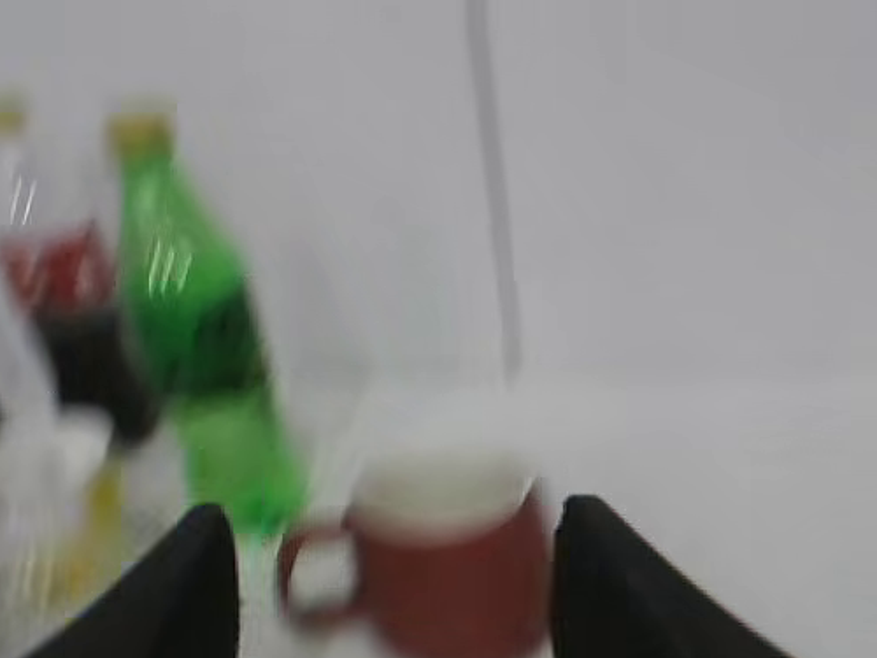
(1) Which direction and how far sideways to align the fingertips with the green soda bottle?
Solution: 9.0 centimetres left.
